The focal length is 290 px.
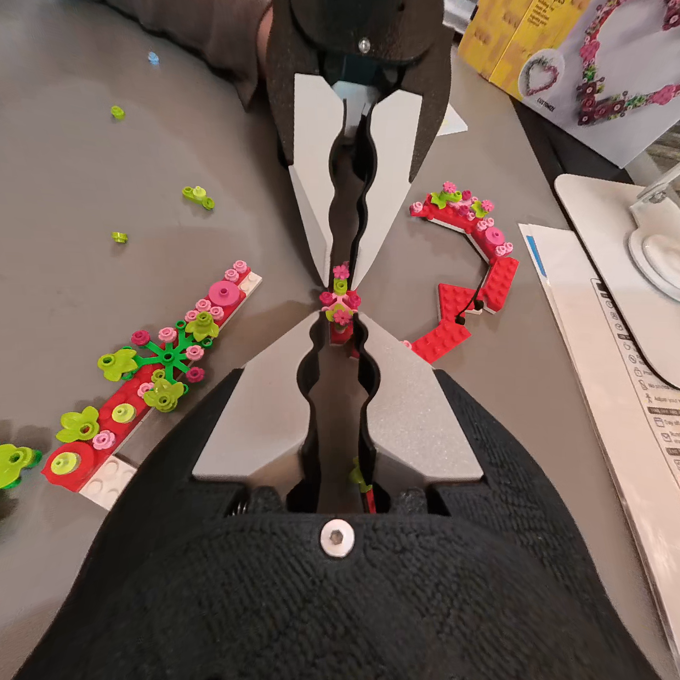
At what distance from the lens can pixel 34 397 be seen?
0.13 m

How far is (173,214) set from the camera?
0.18m

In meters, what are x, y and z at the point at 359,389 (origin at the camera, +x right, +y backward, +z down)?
(0.011, -0.162, 0.028)

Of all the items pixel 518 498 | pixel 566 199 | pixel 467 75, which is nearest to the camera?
pixel 518 498

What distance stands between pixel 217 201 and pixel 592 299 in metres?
0.30

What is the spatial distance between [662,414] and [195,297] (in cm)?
31.8

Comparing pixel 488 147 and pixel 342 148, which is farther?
pixel 488 147

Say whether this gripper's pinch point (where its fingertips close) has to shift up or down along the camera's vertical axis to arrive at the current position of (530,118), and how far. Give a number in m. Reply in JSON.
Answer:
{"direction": "up", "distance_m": 0.249}

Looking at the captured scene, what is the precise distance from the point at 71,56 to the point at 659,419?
50.6 cm

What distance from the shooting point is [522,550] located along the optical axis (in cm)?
5.2

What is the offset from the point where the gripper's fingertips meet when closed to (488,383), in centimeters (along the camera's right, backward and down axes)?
(9.4, -2.8, 4.1)

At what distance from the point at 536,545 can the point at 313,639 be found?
0.04m

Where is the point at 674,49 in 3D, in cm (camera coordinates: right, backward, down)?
(30.6, -26.0, -26.5)

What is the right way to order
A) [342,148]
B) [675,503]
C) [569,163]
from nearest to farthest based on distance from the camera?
[675,503]
[342,148]
[569,163]

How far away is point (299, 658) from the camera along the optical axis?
3.8 cm

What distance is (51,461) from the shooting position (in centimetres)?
11.2

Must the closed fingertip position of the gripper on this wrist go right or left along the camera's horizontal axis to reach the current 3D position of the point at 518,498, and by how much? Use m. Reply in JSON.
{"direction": "right", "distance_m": 0.038}

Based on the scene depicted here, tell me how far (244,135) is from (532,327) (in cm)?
26.4

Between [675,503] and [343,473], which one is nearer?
[343,473]

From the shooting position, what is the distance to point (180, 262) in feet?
0.56

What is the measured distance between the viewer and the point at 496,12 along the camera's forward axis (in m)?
0.32

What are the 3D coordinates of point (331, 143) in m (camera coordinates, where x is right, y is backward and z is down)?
(-0.004, -0.144, -0.099)

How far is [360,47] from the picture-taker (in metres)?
0.13

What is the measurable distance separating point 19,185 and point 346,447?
0.794 feet

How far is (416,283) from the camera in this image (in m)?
0.20

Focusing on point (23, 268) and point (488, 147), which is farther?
point (488, 147)

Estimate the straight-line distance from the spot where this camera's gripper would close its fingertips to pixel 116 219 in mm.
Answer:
148
